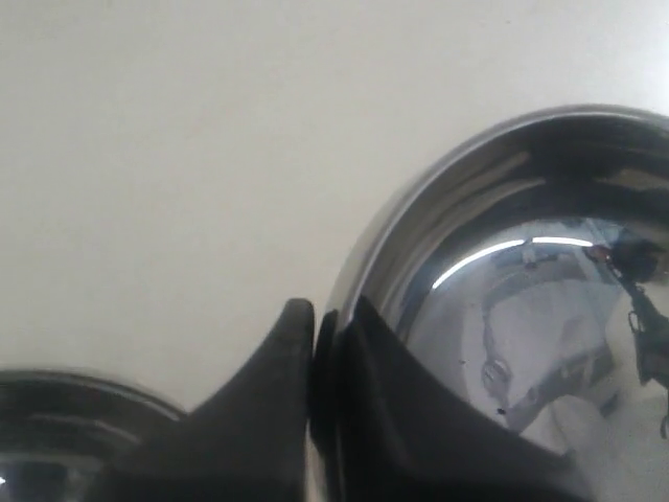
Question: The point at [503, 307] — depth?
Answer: 6.6 in.

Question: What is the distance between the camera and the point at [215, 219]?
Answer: 8.5 in.

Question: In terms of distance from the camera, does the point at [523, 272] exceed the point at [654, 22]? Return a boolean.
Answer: False

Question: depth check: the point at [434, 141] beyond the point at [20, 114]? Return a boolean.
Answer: True

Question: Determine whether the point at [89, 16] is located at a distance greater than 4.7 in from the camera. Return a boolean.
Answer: True

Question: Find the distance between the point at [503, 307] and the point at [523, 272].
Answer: 0.6 in.

